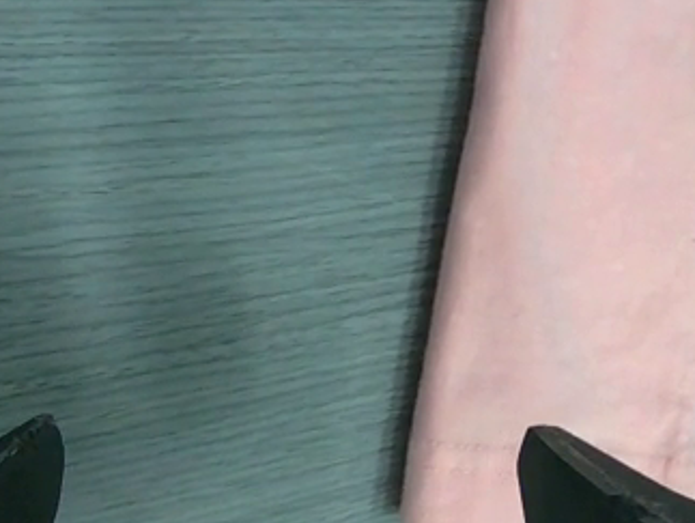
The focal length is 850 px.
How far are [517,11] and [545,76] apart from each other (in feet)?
0.060

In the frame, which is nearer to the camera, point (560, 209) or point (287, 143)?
point (287, 143)

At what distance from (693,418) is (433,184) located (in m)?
0.119

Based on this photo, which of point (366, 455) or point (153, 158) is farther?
point (366, 455)

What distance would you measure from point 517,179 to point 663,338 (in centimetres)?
7.4

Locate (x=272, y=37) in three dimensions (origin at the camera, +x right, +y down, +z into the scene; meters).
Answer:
(-0.016, -0.048, 0.187)

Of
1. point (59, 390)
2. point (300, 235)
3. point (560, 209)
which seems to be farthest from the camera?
point (560, 209)

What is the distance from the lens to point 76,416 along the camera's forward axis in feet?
0.575

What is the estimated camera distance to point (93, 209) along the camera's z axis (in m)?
0.173

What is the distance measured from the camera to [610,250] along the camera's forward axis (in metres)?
0.239

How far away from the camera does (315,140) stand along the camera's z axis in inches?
7.66

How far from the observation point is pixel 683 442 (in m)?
0.257

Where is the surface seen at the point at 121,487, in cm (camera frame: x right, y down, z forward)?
(-5.0, 5.0, 18.1)

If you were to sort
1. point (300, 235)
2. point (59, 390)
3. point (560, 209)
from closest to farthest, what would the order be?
point (59, 390), point (300, 235), point (560, 209)

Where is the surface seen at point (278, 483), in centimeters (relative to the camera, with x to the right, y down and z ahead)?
(-1.7, 5.3, 19.9)

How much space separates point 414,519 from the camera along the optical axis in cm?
20.7

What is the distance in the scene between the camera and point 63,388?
17.3 cm

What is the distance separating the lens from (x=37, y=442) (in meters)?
0.132

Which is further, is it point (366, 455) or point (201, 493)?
point (366, 455)

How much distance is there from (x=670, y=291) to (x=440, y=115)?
0.096 m

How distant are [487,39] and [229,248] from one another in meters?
0.082

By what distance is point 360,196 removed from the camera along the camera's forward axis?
0.202 metres

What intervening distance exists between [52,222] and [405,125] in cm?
8.5
